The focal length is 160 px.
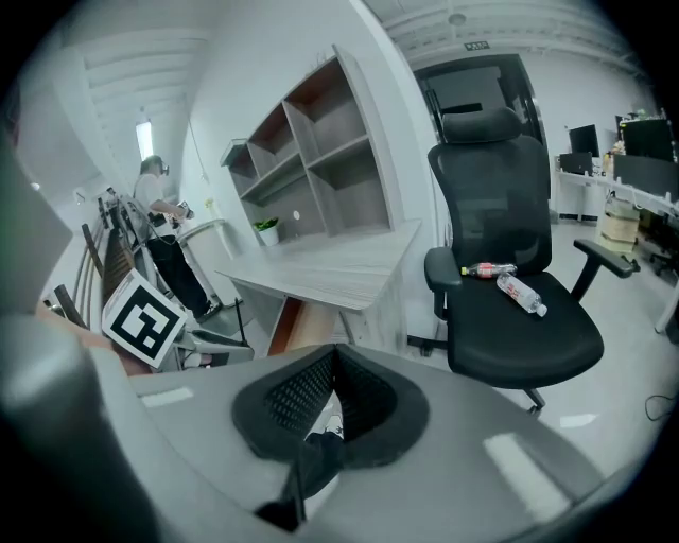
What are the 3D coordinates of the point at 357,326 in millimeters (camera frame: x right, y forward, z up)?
(46, 350, -146)

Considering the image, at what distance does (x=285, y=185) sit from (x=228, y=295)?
44.19 inches

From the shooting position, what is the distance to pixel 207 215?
1452mm

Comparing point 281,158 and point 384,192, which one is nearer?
point 384,192

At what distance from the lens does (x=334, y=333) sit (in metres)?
0.311

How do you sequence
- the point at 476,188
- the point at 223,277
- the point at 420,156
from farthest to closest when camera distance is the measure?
the point at 223,277
the point at 476,188
the point at 420,156

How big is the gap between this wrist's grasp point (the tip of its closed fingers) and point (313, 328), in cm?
32.9

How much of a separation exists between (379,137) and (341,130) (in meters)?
0.190

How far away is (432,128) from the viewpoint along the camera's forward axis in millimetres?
510

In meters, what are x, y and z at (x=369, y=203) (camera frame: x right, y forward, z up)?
(0.123, 0.577, 0.222)

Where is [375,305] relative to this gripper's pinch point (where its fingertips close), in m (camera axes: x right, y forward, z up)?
(0.059, 0.106, -0.007)

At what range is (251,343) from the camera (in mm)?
919

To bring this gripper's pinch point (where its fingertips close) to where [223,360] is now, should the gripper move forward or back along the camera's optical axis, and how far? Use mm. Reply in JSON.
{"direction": "forward", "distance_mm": 49}

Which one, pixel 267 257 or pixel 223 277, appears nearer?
pixel 267 257

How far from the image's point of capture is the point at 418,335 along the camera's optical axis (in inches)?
29.81

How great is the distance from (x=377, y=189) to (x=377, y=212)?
85 mm

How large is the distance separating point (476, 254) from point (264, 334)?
4.262 ft

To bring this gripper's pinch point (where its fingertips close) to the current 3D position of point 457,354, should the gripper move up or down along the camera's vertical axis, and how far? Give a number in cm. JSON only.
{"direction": "down", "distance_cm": 17.7}

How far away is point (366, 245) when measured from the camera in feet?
1.370

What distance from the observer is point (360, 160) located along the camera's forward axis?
0.517 metres

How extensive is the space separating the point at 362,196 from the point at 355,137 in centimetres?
21.6

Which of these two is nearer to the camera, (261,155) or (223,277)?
(261,155)

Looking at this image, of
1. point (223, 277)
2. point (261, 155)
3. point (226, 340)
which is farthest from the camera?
point (223, 277)

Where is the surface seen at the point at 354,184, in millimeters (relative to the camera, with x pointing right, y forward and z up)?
(68, 574, 297)

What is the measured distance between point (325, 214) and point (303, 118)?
39.3 cm

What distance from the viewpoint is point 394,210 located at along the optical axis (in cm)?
44.8

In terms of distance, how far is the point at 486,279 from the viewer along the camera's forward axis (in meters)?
0.521
